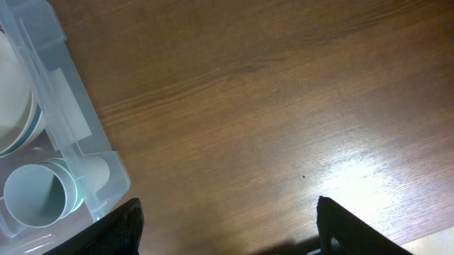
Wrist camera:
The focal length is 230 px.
Compared with the jaws, the container @ column 68, row 147 is off to the left.
The forward distance from the fingertips along the gripper's axis to the container @ column 68, row 147 is 0.158 m.
